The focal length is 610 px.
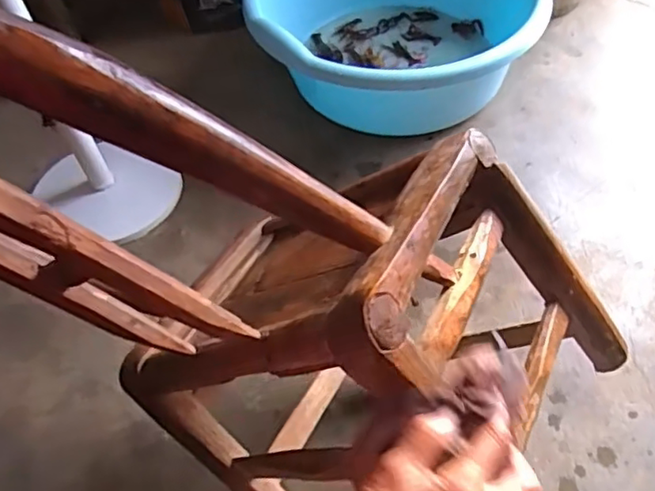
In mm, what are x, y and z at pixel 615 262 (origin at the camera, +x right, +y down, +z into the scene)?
(479, 27, 957)

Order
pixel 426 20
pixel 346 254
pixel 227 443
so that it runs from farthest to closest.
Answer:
pixel 426 20 → pixel 227 443 → pixel 346 254

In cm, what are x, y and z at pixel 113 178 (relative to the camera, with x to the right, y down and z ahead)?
(-35.6, -11.8, 110.0)

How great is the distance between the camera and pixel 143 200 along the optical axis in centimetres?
111.9

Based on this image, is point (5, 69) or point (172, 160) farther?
point (172, 160)

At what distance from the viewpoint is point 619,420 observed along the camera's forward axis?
825 millimetres

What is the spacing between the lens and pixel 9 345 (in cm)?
95.5

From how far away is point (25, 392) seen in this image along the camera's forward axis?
921 millimetres

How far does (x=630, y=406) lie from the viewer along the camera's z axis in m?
0.831

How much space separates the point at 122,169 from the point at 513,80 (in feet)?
2.576

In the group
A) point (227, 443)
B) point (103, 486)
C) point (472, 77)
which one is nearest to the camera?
point (227, 443)

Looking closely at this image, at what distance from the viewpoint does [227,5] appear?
1.310 meters

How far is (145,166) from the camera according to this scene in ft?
3.622

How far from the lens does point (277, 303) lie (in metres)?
0.579

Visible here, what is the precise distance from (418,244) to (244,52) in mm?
1071

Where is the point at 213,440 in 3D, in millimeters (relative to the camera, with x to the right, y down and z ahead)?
(-112, 199, 662)

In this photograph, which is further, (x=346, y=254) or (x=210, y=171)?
(x=346, y=254)

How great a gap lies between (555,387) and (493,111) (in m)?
0.577

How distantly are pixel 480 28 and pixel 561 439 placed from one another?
0.912 meters

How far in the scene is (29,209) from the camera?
412mm

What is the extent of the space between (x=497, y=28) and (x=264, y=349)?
1092mm

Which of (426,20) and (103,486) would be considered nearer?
(103,486)

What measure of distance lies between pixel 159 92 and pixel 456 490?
29.0 cm
